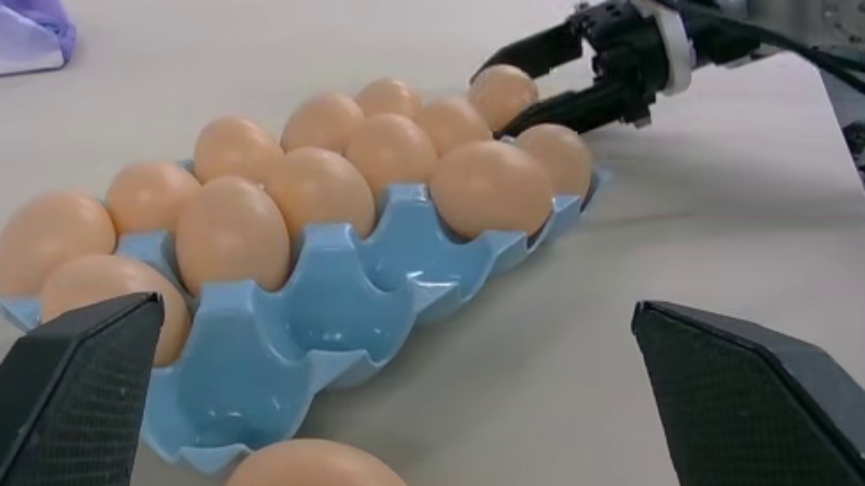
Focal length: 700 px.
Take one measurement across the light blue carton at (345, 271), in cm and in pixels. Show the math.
Actual span ≈ 4.9 cm
Opposite edges: (311, 226), (402, 347)
Apparent span = √((402 − 311)² + (347 − 226)²) = 151 px
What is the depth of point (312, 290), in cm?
21.5
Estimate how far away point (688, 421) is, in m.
0.088
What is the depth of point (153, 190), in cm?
23.7
